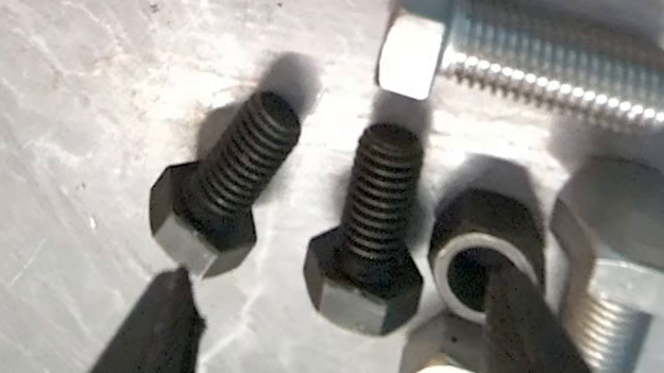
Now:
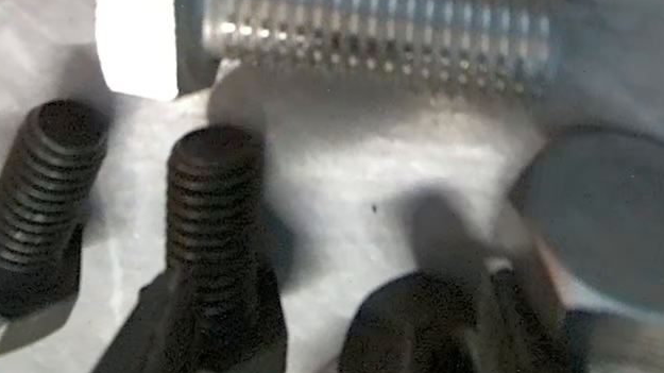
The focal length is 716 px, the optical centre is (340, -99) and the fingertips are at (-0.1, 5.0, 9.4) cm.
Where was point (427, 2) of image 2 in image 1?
[594, 59]
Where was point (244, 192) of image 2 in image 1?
[413, 174]
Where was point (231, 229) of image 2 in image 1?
[402, 198]
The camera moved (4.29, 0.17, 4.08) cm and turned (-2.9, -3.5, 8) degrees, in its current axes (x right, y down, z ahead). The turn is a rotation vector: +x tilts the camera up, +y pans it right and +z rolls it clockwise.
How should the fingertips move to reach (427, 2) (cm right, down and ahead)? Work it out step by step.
In image 1: (594, 59)
Lens distortion: small
Corrected for the turn = (594, 59) rotated by (2.9, 3.5, -8) degrees = (659, -15)
Disparity in x = 659 - 427 = 232 px
Pixels from centre = 659 - 340 = 319 px
Depth = (focal length · move right - pixels from centre · move ahead) / disparity = (716 · 4.29 - 319 · 4.08) / 232 = (3071.64 - 1301.52) / 232 = 1770.12 / 232 = 7.6 cm
Right of the camera = (x - centre x) · depth / focal length = (427 - 340) · 7.6 / 716 = 0.9 cm
Down from the camera = (y - centre y) · depth / focal length = (2 - (-99)) · 7.6 / 716 = 1.1 cm
From the fingertips = (right, down, depth) - fingertips = (0.9, 1.1, 7.6) - (-0.1, 5.0, 9.4) = (1.0, -3.9, -1.8) cm
If I closed now, would that point be between the fingertips? no
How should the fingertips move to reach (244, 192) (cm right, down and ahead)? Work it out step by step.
In image 1: (413, 174)
Lens distortion: small
Corrected for the turn = (413, 174) rotated by (2.9, 3.5, -8) degrees = (490, 120)
Disparity in x = 490 - 244 = 246 px
Pixels from centre = 490 - 340 = 150 px
Depth = (focal length · move right - pixels from centre · move ahead) / disparity = (716 · 4.29 - 150 · 4.08) / 246 = (3071.64 - 612) / 246 = 2459.64 / 246 = 10.0 cm
Right of the camera ≈ -1.3 cm
Down from the camera ≈ 3.8 cm
From the fingertips = (right, down, depth) - fingertips = (-1.3, 3.8, 10.0) - (-0.1, 5.0, 9.4) = (-1.2, -1.2, 0.6) cm
If I closed now, would that point be between the fingertips? maybe
